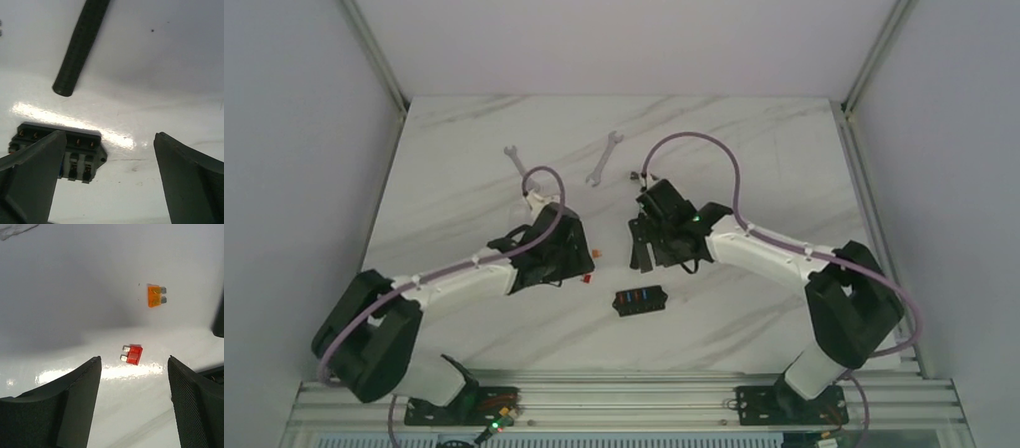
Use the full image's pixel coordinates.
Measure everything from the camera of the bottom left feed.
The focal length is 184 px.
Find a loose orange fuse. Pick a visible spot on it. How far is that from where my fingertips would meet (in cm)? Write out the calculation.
Where the fingertips would meet: pixel (126, 358), depth ≈ 15.0 cm
Loose orange fuse: pixel (155, 295), depth ≈ 17.3 cm
Ahead = object depth - fingertip depth = 17.3 - 15.0 = 2.3 cm
Right of the fingertips ≈ 2.7 cm
Down from the fingertips ≈ -5.7 cm
Distance = sqrt(ahead^2 + right^2 + down^2) = sqrt(2.3^2 + 2.7^2 + (-5.7)^2) = 6.7 cm
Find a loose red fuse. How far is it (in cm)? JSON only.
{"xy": [133, 354], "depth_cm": 18.3}
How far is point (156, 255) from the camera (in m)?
0.16
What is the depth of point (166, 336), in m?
0.19
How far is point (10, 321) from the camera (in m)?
0.14
